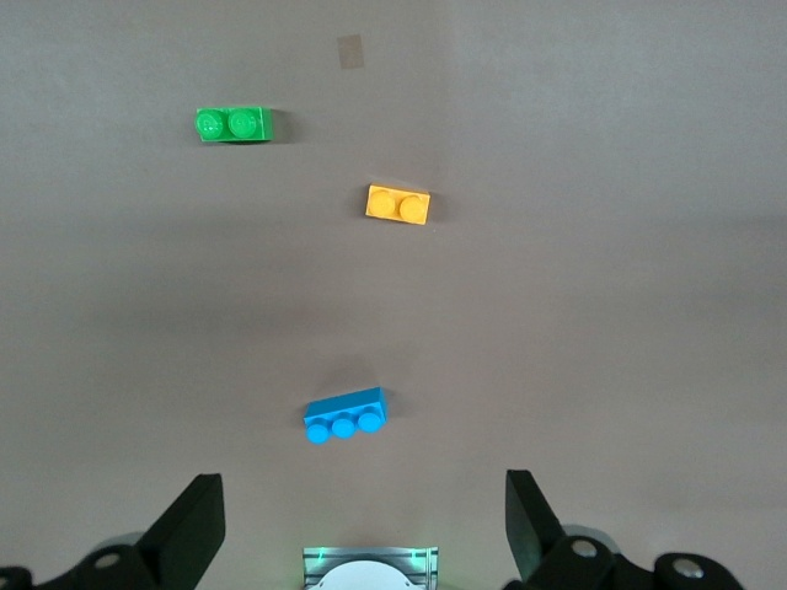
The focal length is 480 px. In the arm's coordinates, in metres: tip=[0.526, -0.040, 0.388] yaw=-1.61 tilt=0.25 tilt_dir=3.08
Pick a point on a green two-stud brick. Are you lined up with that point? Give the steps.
Green two-stud brick: pixel (219, 123)
Where the gripper would land: (389, 238)
Gap right in the image ≈ -0.157 m
Gap up in the image ≈ 0.125 m
Image right, in the arm's axes = (cos(yaw), sin(yaw)) = (cos(-1.61), sin(-1.61)) = (-0.039, -0.999)
Image up, in the arm's axes = (-sin(yaw), cos(yaw)) = (0.999, -0.039)
Move = gap right * image right + gap up * image up = -0.157 * (-0.039, -0.999) + 0.125 * (0.999, -0.039) = (0.131, 0.152) m
Goal = tip + move = (0.526, -0.040) + (0.131, 0.152) = (0.657, 0.112) m
Length of the move = sqrt(0.131^2 + 0.152^2) = 0.201 m
Lined up (within 0.02 m)? 0.201 >= 0.02, so no
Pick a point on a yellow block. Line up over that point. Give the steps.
Yellow block: pixel (406, 205)
Where the gripper would land: (389, 238)
Gap right in the image ≈ 0.018 m
Gap up in the image ≈ 0.043 m
Image right, in the arm's axes = (cos(yaw), sin(yaw)) = (cos(-1.61), sin(-1.61)) = (-0.039, -0.999)
Image up, in the arm's axes = (-sin(yaw), cos(yaw)) = (0.999, -0.039)
Move = gap right * image right + gap up * image up = 0.018 * (-0.039, -0.999) + 0.043 * (0.999, -0.039) = (0.042, -0.020) m
Goal = tip + move = (0.526, -0.040) + (0.042, -0.020) = (0.568, -0.060) m
Length of the move = sqrt(0.042^2 + (-0.020)^2) = 0.047 m
Lined up before moving (within 0.02 m)? 0.047 >= 0.02, so no
